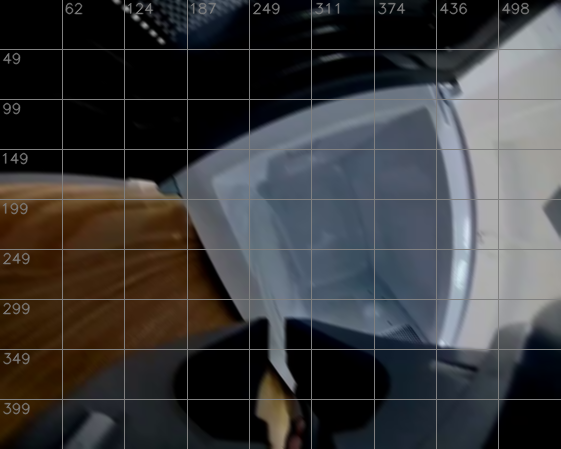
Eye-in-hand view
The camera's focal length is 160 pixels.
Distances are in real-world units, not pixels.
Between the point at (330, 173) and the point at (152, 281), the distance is 36 cm.
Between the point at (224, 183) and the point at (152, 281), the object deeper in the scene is the point at (224, 183).
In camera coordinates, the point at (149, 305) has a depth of 7 cm.
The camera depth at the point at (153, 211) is 10 cm.
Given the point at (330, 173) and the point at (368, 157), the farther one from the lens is the point at (330, 173).
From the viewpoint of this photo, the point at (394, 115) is 10 cm away.
